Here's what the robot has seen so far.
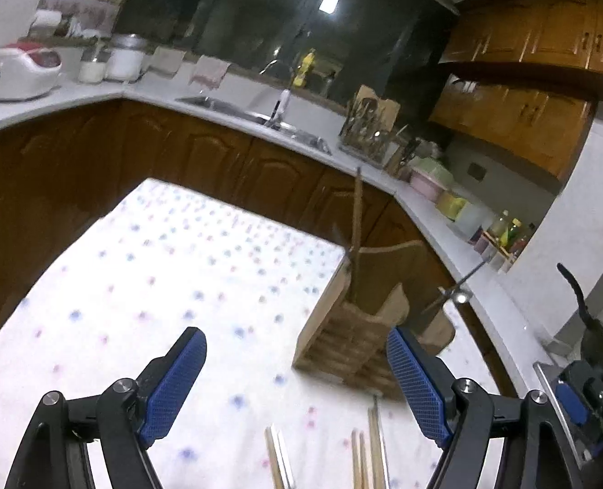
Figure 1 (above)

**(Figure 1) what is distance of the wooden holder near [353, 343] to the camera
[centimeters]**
28 centimeters

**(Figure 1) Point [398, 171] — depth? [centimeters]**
160 centimeters

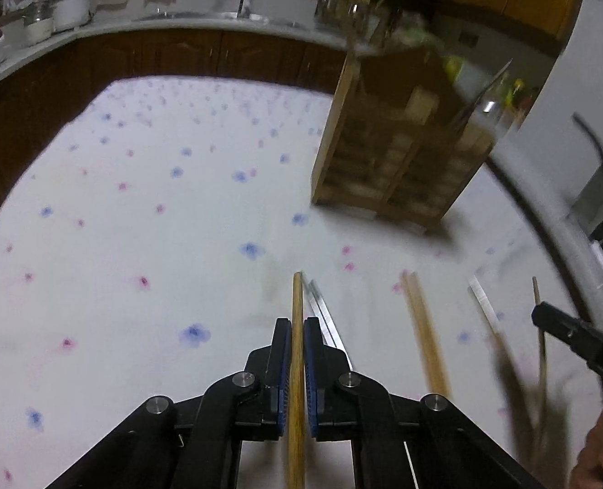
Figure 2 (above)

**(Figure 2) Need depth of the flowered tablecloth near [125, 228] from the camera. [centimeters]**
19 centimeters

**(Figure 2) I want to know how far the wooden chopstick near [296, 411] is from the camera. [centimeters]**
10 centimeters

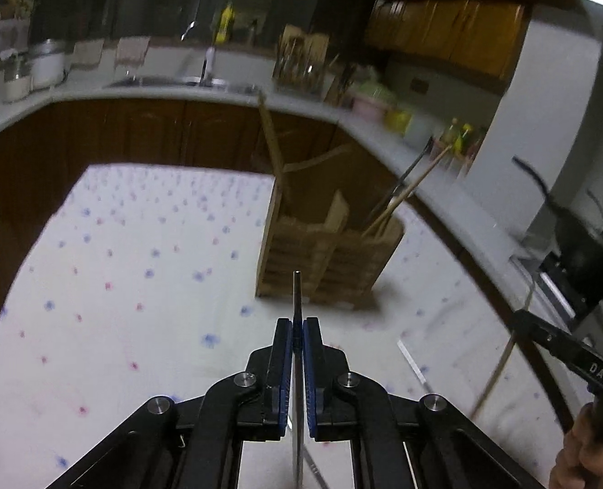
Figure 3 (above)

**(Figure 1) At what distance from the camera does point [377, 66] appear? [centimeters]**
157 centimeters

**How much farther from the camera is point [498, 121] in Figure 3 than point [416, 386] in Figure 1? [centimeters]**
66 centimeters

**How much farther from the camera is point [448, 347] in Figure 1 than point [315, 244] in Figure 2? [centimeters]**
23 centimeters

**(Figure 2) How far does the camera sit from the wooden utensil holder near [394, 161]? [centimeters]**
23 centimeters

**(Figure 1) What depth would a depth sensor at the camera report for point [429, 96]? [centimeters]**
166 centimeters

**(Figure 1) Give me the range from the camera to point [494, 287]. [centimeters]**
77 centimeters

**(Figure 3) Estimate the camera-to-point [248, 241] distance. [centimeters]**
41 centimeters

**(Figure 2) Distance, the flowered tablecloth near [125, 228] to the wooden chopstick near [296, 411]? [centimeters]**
19 centimeters

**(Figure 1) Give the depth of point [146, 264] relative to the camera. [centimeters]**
34 centimeters

